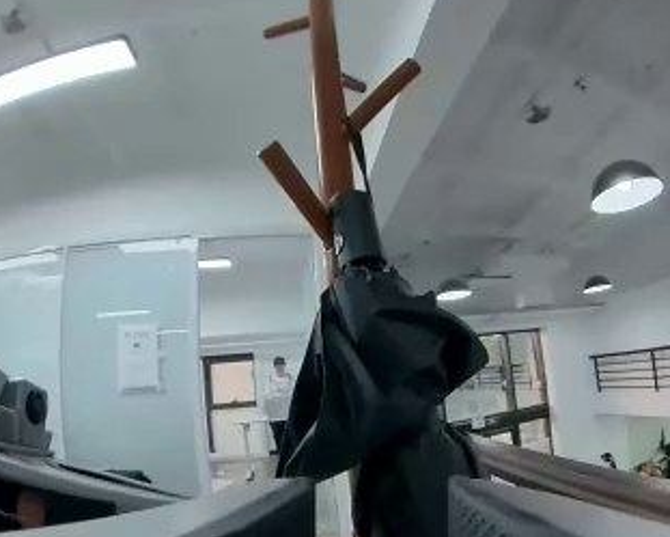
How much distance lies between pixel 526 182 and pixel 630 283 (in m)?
3.572

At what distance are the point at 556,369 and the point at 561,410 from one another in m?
0.844

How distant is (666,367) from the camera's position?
3738 millimetres

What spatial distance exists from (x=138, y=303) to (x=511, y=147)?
3.492 meters

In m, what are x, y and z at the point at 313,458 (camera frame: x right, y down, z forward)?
(-0.011, 0.079, 0.123)

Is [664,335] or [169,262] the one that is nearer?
[169,262]

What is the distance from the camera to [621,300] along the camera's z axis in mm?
4659

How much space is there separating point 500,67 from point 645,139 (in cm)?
195.4

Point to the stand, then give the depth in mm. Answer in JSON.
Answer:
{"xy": [328, 89], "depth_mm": 323}

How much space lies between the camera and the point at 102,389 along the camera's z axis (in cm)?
214.8

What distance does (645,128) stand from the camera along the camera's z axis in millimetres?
2310

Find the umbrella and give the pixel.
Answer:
(378, 391)

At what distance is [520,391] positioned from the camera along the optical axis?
559.6cm

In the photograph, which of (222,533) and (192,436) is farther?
(192,436)

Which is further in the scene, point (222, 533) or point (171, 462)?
point (171, 462)

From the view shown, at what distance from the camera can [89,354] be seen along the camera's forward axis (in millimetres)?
2213

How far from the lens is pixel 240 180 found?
2.732 meters

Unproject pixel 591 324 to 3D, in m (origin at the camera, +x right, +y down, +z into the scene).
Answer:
(4.990, 0.963, 5.154)

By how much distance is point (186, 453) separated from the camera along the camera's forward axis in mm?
2059
